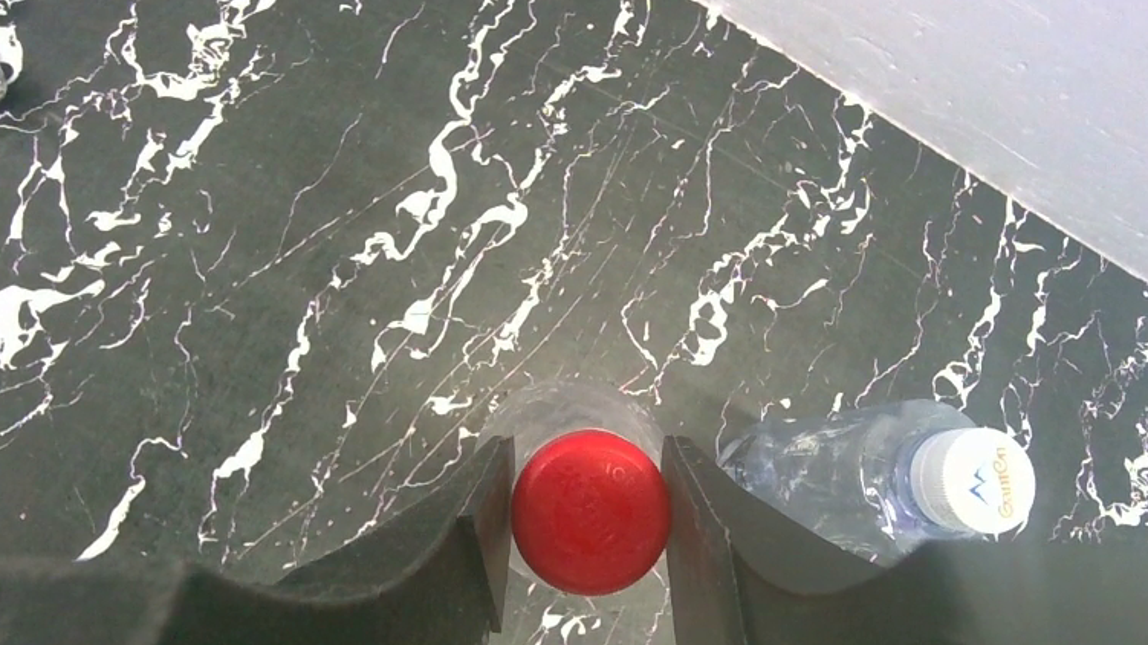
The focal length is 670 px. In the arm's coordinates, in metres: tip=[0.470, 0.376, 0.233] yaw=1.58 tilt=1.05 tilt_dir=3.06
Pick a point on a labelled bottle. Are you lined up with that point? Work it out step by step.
Labelled bottle: pixel (891, 477)
Where the gripper would land if lowered straight down: (590, 450)
Offset right in the image ~ 0.107 m
Offset up in the image ~ -0.006 m
Image right, in the arm's axes = (cos(yaw), sin(yaw)) = (cos(1.58), sin(1.58)) = (-0.009, 1.000)
Image up, in the arm's axes = (-sin(yaw), cos(yaw)) = (-1.000, -0.009)
Move = offset right * image right + offset up * image up = 0.107 * (-0.009, 1.000) + (-0.006) * (-1.000, -0.009) = (0.005, 0.107) m
Goal = tip + move = (0.470, 0.376) + (0.005, 0.107) = (0.475, 0.483) m
Distance to move = sqrt(0.005**2 + 0.107**2) = 0.107 m
Lined up (within 0.02 m)? 0.107 >= 0.02, so no
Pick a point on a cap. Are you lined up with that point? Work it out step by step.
Cap: pixel (590, 495)
Where the gripper would land if lowered straight down: (590, 450)
Offset right in the image ~ -0.003 m
Offset up in the image ~ -0.009 m
Image right, in the arm's axes = (cos(yaw), sin(yaw)) = (cos(1.58), sin(1.58)) = (-0.009, 1.000)
Image up, in the arm's axes = (-sin(yaw), cos(yaw)) = (-1.000, -0.009)
Move = offset right * image right + offset up * image up = -0.003 * (-0.009, 1.000) + (-0.009) * (-1.000, -0.009) = (0.009, -0.003) m
Goal = tip + move = (0.470, 0.376) + (0.009, -0.003) = (0.479, 0.373) m
Distance to move = sqrt(0.009**2 + (-0.003)**2) = 0.009 m
Lined up (within 0.02 m)? 0.009 < 0.02, so yes
